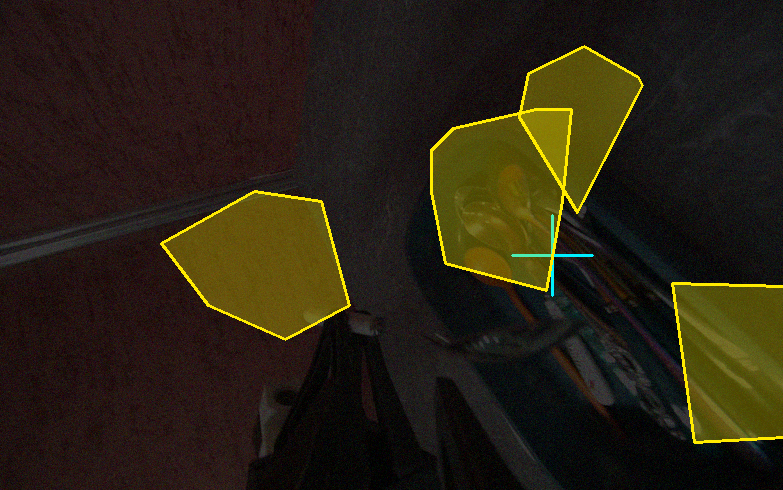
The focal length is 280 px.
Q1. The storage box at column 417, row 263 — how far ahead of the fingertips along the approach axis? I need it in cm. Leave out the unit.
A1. 16.8

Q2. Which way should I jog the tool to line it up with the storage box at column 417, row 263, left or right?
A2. right

